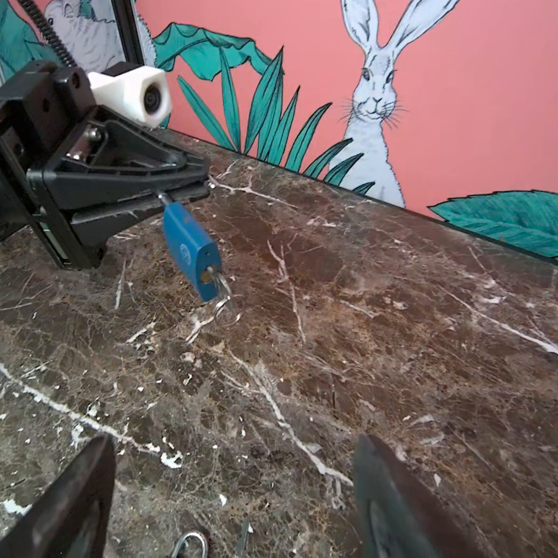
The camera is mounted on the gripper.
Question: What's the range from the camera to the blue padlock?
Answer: around 16.3 cm

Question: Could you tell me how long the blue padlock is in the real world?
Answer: around 5.7 cm

